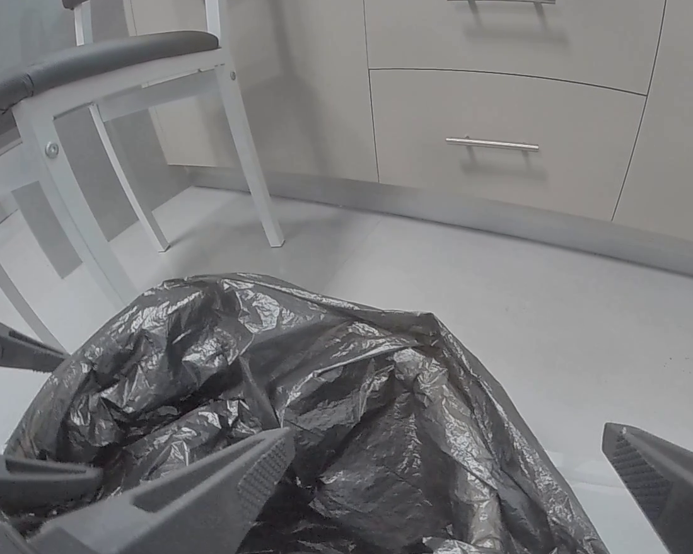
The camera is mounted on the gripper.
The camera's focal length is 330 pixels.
A string stretched from pixel x=432, y=7 to pixel x=404, y=74 would measure 0.119 m.
distance from pixel x=643, y=9 to pixel x=445, y=99 is roughly 0.330 m
By my estimate, pixel x=404, y=74 is 0.486 m from the camera.
As the crow flies, pixel x=274, y=30 to pixel x=221, y=218 is 0.508 m.
